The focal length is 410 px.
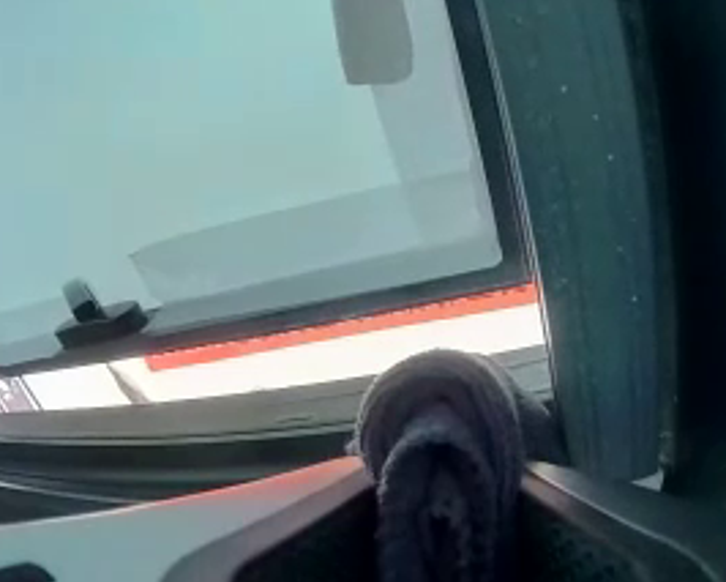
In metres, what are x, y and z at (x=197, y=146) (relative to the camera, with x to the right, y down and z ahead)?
(-0.130, -0.108, 0.307)

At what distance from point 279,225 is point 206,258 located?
80mm

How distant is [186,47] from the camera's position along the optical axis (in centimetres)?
27.0

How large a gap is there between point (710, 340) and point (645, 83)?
67 millimetres

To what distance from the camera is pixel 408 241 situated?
30.9 cm

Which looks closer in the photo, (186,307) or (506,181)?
(506,181)

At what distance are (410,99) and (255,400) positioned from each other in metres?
0.23

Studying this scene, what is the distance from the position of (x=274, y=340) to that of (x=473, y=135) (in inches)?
8.91

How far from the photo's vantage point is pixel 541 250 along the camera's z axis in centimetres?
8.7

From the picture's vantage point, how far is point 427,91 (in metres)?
0.25

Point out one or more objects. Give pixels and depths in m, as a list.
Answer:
- dark vertical frame rail (569,66): 0.072 m
- cloth (440,520): 0.079 m

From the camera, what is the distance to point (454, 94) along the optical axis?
24.6 centimetres

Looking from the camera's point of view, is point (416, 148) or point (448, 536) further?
point (416, 148)

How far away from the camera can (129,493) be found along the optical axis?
19.6cm

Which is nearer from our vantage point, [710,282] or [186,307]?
[710,282]

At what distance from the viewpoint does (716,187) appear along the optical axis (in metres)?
0.07

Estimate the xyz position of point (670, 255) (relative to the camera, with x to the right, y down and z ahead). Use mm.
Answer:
(76, -8, 85)

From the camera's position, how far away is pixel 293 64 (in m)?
0.26
